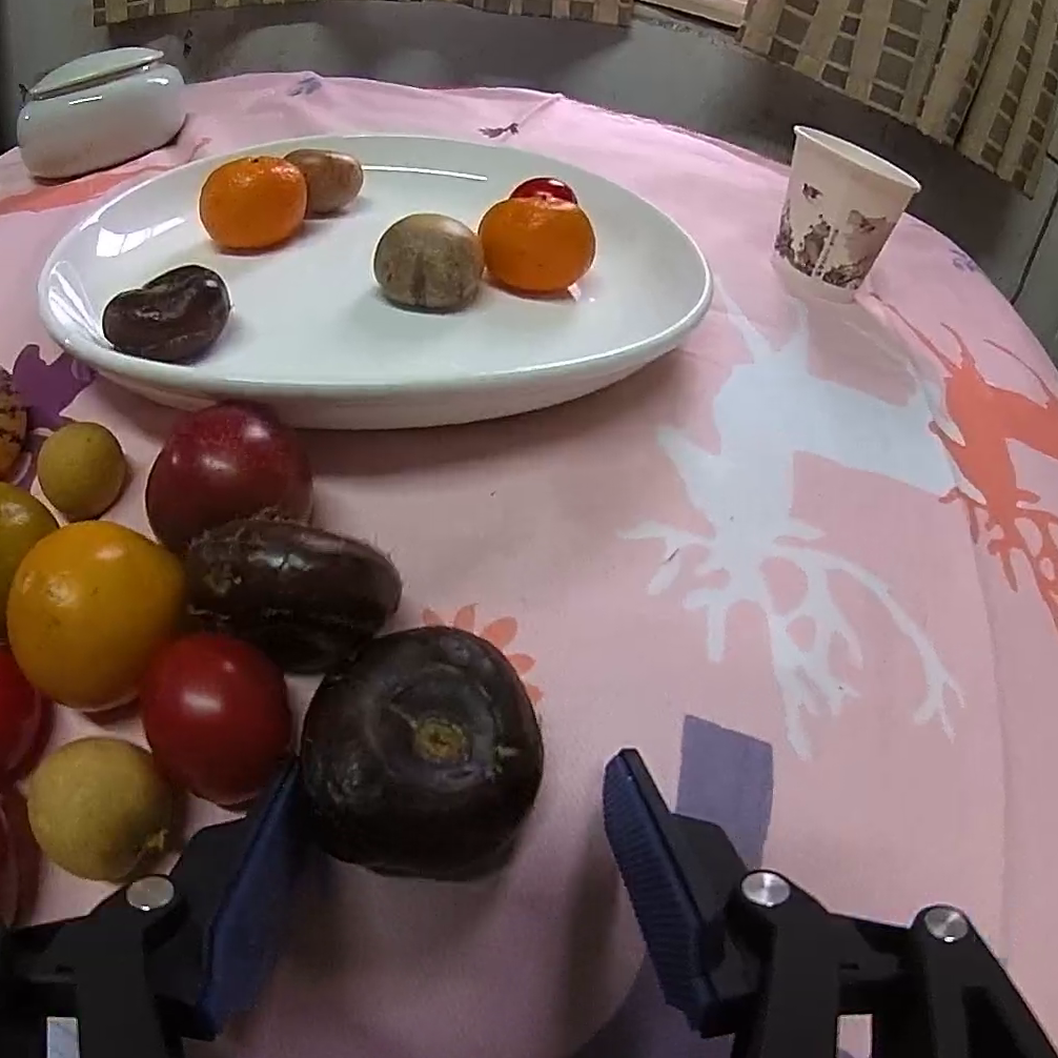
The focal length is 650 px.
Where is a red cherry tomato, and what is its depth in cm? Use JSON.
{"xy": [215, 700], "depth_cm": 10.6}
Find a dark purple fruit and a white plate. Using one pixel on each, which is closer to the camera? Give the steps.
Dark purple fruit: at (419, 743), depth ~ 10.9 cm
White plate: at (313, 344), depth ~ 19.9 cm
Compare the depths: 10.9 < 19.9
Closer: dark purple fruit
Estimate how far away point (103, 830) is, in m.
0.10
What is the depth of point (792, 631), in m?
0.15
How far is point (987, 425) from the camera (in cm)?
21.4
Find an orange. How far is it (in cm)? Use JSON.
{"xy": [98, 595], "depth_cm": 10.7}
